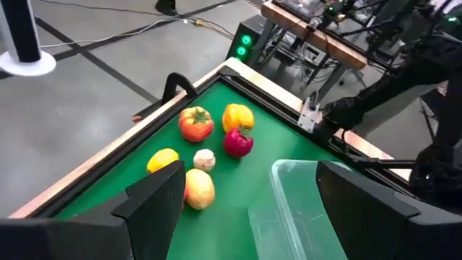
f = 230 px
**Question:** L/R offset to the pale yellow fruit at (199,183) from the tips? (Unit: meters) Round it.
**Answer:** Close to 0.07 m left.

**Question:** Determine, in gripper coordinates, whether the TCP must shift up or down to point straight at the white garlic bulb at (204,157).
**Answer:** It's down.

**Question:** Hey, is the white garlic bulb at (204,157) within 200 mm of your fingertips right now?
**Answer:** no

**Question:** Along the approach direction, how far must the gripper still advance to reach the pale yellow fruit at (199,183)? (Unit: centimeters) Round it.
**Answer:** Looks like 27 cm.

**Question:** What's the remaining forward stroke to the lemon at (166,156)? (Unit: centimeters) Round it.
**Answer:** It's 31 cm.

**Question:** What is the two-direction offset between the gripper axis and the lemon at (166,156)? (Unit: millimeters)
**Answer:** Move the gripper 137 mm left and 140 mm down.

